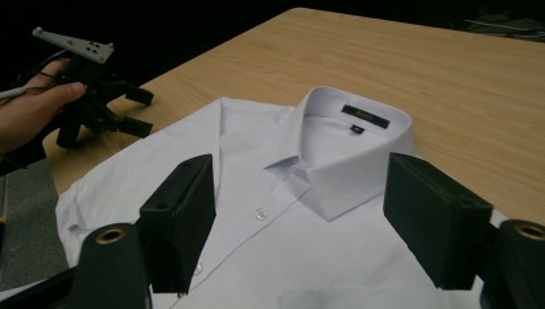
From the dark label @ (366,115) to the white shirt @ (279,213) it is 6.0 in.
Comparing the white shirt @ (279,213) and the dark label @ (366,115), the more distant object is the dark label.
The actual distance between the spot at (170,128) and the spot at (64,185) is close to 6.1 in.
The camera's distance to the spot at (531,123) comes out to 11.5 in.
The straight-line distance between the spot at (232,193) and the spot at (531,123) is 12.4 in.
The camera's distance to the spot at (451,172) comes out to 10.6 in.
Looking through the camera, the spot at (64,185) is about 14.7 in away.
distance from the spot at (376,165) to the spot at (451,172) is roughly 3.1 in
